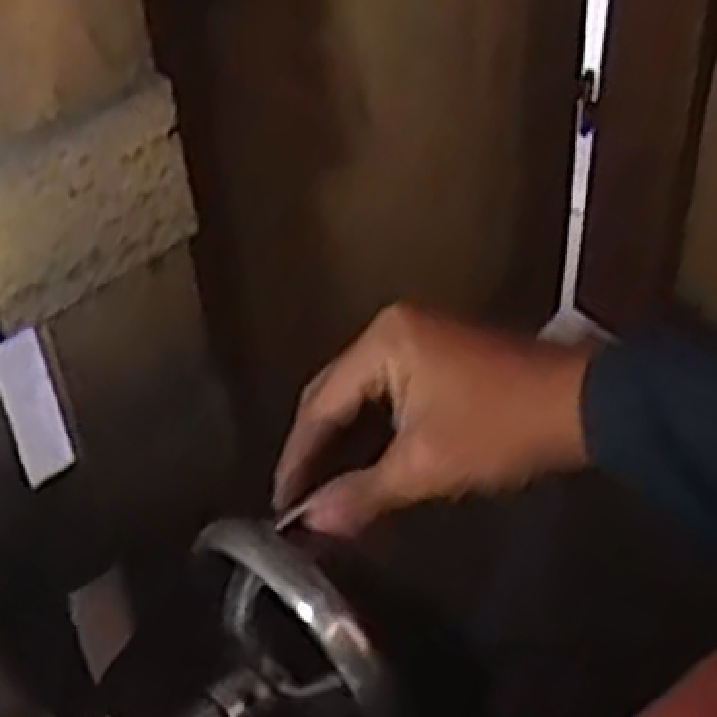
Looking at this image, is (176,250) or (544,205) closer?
(176,250)

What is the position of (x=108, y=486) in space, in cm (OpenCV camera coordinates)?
(-16.3, 8.3, 88.4)

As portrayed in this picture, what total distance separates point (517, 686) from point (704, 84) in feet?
2.498

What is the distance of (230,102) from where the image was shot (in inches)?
42.26

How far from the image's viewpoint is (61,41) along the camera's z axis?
67.2 cm

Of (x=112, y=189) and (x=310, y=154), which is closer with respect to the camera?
(x=112, y=189)

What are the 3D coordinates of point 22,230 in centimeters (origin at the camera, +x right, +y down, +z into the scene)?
(-17.6, -6.6, 71.9)

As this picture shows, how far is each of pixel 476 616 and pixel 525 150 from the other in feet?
2.102

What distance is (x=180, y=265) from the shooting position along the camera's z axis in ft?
2.649

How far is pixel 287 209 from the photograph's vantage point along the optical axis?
46.25 inches

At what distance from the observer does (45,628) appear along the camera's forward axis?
899 mm

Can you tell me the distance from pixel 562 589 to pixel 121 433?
0.293m

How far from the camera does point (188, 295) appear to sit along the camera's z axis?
825 millimetres

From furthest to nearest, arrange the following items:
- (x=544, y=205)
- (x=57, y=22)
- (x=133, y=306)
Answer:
(x=544, y=205), (x=133, y=306), (x=57, y=22)

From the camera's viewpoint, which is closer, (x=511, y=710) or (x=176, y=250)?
(x=176, y=250)

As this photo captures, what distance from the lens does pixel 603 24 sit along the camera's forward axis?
132.0cm

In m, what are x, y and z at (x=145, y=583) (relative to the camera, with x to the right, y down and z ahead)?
(-0.144, 0.152, 0.912)

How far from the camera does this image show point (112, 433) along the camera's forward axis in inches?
34.10

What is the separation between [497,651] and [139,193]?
37.1 cm

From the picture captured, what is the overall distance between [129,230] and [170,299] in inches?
2.76

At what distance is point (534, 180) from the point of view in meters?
1.410

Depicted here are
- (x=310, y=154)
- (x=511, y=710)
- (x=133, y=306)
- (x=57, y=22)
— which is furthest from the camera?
(x=310, y=154)

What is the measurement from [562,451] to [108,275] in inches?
13.66
